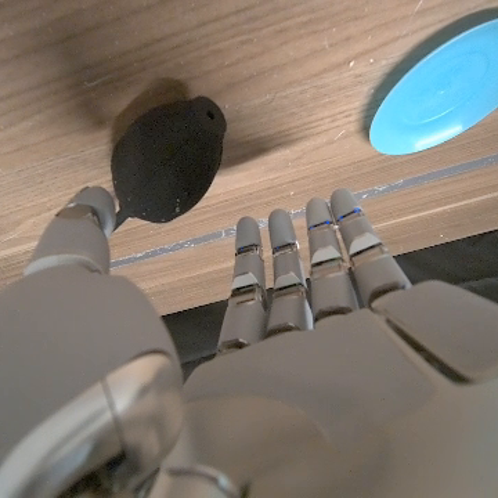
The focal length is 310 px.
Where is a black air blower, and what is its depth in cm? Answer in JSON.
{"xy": [165, 159], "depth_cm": 14.6}
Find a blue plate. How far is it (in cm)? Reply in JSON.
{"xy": [459, 83], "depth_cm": 19.6}
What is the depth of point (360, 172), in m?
0.271
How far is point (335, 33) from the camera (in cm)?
15.2
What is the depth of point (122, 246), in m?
0.301
